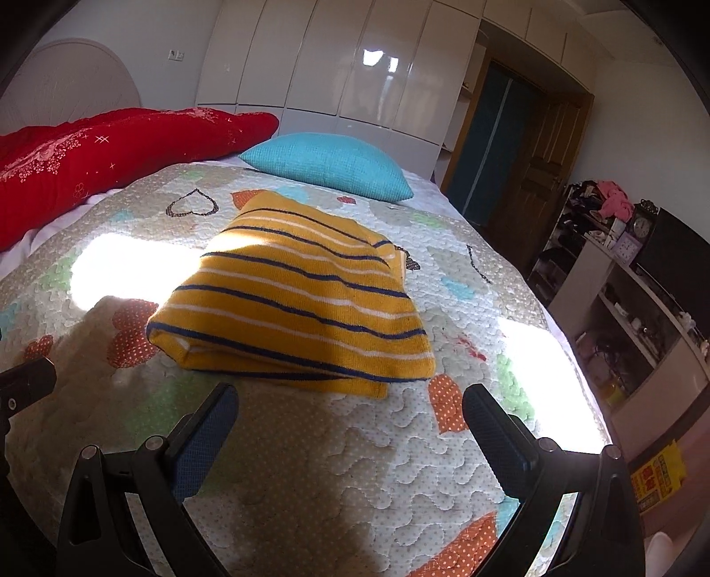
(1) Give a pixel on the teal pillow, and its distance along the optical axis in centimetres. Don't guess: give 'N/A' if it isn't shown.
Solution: 329,167, 58.3 cm
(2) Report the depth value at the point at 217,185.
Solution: The estimated depth of the point at 217,185 from the camera is 49.3 cm.
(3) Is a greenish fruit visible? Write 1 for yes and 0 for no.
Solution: 0
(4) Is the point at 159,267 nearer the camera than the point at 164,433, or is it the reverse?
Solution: Looking at the point at 159,267 and the point at 164,433, the camera sits closer to the point at 164,433.
